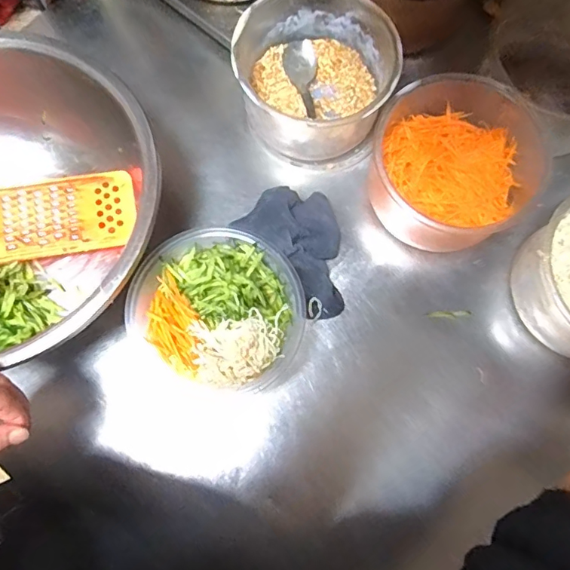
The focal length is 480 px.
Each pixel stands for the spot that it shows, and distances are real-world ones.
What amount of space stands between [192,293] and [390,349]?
8.67 inches

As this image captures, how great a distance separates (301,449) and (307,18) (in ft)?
1.595

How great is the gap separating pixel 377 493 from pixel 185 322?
0.854ft

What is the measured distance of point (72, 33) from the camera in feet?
2.117

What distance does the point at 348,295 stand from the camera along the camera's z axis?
1.767ft

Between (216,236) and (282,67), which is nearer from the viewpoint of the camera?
(216,236)

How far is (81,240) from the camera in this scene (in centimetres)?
52.2

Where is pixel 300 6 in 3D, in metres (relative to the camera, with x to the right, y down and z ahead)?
(0.018, -0.316, 0.546)

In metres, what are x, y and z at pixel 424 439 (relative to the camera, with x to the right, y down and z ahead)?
(0.147, 0.163, 0.508)

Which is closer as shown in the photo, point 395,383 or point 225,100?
point 395,383

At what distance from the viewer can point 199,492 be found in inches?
19.32

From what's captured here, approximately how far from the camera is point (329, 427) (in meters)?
0.505

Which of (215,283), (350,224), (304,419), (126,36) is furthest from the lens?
(126,36)

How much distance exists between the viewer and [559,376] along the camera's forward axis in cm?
51.2

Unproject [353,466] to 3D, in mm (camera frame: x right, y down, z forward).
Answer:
(71, 186, 494)

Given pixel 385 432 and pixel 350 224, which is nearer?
pixel 385 432

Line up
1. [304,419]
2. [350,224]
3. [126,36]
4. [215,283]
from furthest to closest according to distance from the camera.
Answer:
1. [126,36]
2. [350,224]
3. [304,419]
4. [215,283]

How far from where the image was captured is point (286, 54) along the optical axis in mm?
594

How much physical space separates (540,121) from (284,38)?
1.043 ft

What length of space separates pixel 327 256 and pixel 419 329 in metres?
0.129

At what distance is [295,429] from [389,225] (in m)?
0.247

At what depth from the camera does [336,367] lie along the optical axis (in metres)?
0.517

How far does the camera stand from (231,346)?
0.450m
